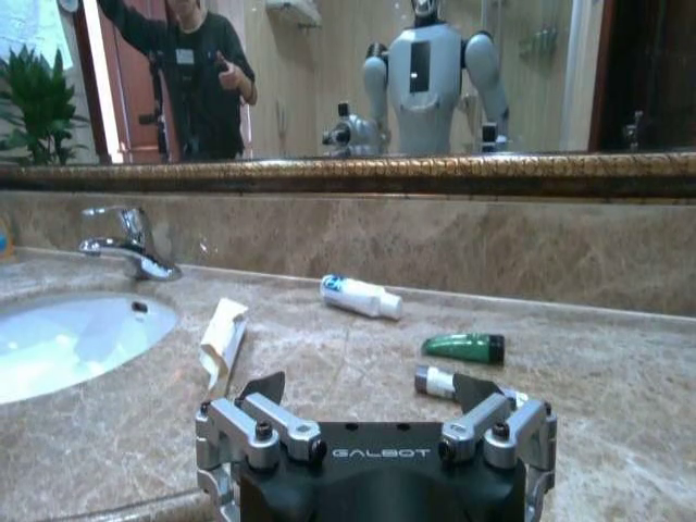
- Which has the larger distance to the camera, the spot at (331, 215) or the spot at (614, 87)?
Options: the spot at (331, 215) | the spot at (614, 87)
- the spot at (614, 87)
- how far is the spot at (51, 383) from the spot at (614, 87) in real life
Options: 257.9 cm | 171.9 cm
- 171.9 cm
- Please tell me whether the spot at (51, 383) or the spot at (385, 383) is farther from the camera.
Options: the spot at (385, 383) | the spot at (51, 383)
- the spot at (51, 383)
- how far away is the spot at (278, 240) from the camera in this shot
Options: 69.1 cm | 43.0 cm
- 69.1 cm
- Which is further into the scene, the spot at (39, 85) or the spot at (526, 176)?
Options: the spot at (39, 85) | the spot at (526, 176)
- the spot at (39, 85)
